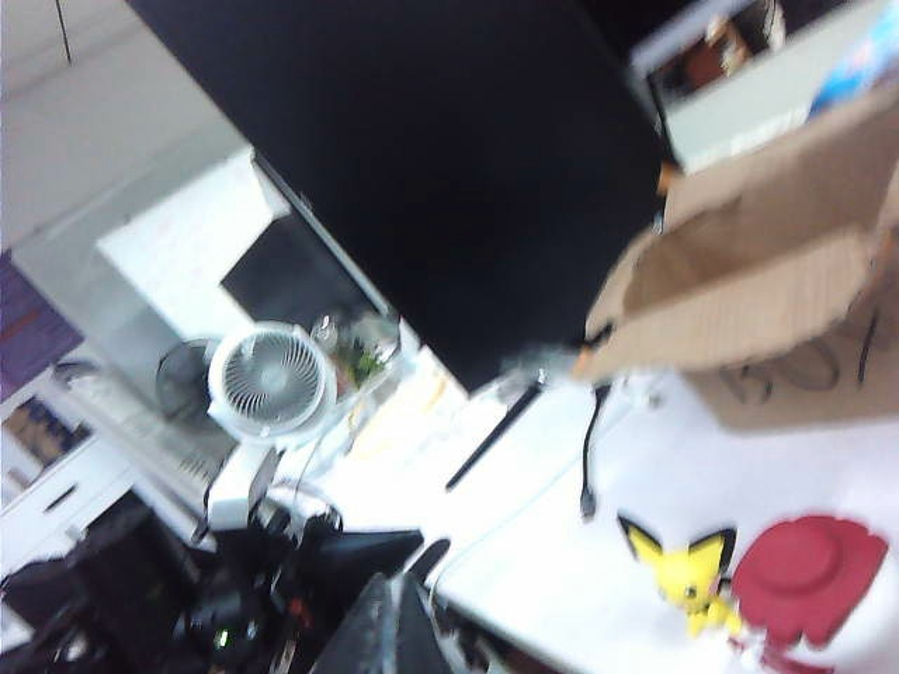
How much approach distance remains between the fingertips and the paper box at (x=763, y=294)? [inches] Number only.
9.7
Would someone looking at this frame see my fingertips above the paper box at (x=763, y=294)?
no
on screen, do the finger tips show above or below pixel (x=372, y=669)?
above
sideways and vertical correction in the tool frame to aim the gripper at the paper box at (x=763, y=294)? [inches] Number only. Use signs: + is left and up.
-6.6, -3.1
